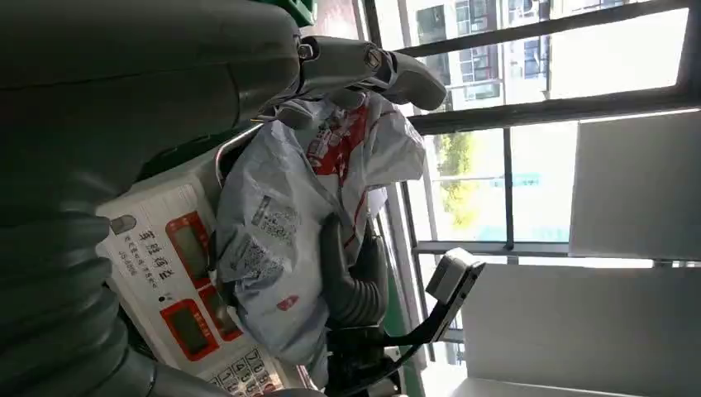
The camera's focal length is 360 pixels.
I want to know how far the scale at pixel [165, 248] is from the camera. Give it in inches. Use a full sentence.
From where the picture was taken, the scale at pixel [165, 248] is about 13.4 inches away.

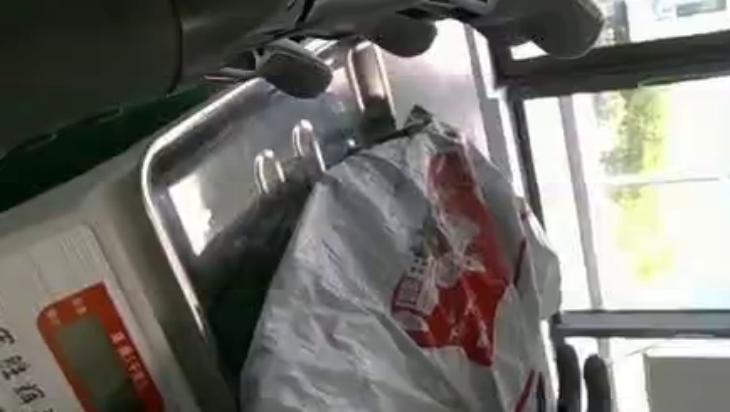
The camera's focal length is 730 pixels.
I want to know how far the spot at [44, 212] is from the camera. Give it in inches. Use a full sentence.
From where the picture was taken, the spot at [44, 212] is about 13.3 inches away.

